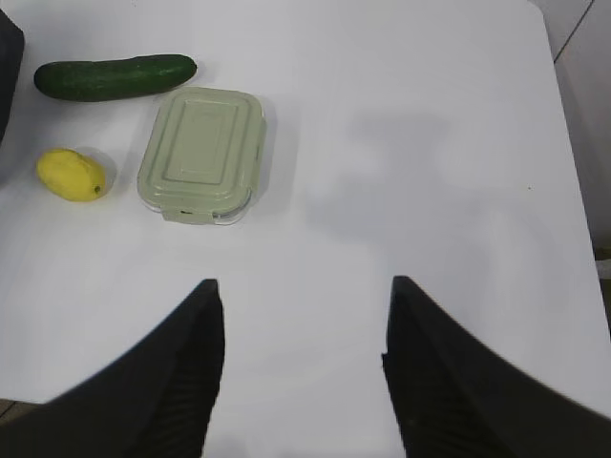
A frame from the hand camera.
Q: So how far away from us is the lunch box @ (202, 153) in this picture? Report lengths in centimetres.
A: Estimated at 43.8 cm.
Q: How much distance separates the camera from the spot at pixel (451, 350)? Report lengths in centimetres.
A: Roughly 8.3 cm.
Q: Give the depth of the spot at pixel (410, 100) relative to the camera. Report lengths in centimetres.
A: About 55.0 cm from the camera.
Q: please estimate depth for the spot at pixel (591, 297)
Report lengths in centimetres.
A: Around 44.1 cm.
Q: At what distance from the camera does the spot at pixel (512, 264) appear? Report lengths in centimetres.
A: The camera is 45.5 cm from the spot at pixel (512, 264).
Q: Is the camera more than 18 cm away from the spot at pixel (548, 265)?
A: yes
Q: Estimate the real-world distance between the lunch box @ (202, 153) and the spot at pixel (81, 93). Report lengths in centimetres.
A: They're about 18.1 cm apart.
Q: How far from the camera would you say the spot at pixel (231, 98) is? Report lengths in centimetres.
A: 47.1 cm.
